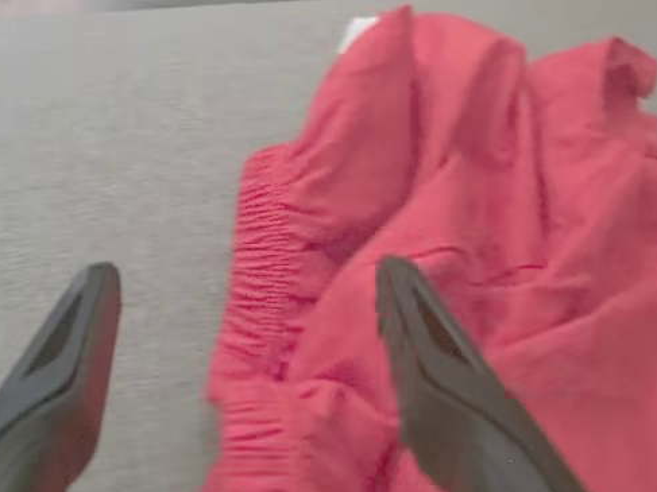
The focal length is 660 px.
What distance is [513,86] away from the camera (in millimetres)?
256

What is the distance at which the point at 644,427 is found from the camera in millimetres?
208

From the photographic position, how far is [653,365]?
224 mm

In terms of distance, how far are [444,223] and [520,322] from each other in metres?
0.04

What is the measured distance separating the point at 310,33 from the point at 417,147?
18.6 cm

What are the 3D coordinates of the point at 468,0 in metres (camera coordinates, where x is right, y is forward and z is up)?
(0.094, 0.456, 0.167)

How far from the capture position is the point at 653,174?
10.08 inches

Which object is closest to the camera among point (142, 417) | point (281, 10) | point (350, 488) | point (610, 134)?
point (350, 488)

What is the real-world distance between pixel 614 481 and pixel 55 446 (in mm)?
162

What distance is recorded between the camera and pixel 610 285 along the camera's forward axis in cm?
23.3

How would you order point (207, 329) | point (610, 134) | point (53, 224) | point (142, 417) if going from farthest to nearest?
point (610, 134), point (53, 224), point (207, 329), point (142, 417)

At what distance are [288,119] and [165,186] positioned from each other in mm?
74

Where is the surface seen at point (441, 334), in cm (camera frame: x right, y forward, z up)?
(1.5, 9.3, -1.2)

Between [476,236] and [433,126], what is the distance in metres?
0.04

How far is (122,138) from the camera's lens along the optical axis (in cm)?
28.6

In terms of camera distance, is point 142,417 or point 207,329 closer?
point 142,417

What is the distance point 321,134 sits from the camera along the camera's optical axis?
0.670 feet

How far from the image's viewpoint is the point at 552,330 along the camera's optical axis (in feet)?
0.67

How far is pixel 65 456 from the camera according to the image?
0.249 ft

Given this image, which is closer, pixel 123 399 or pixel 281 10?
pixel 123 399

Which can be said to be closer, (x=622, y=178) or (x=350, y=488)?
(x=350, y=488)

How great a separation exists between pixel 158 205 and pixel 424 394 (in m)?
0.19

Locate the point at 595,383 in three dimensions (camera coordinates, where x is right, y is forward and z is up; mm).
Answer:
(77, 203, -40)
